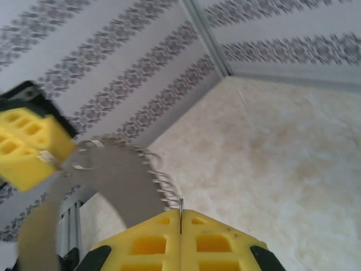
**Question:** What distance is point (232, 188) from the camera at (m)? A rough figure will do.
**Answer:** I'd estimate 0.46 meters.

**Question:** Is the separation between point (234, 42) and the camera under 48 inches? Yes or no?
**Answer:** yes

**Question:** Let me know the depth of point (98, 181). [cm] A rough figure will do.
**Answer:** Maybe 17 centimeters.

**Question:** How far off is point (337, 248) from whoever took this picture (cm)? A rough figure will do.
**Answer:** Around 29 centimeters.

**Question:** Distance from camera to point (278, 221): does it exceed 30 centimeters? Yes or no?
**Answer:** yes

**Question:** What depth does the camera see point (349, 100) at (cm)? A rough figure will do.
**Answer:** I'd estimate 45 centimeters.

